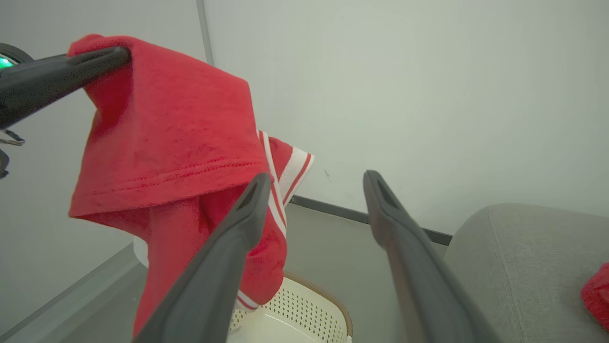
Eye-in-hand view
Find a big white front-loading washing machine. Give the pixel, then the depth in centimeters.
not found
Where in the image do you see the basket, and how far from the camera (in centimeters)?
304,309, 56.5 cm
Estimate the camera's range to pixel 258,54. (Unit: centimeters)
about 81.7 cm
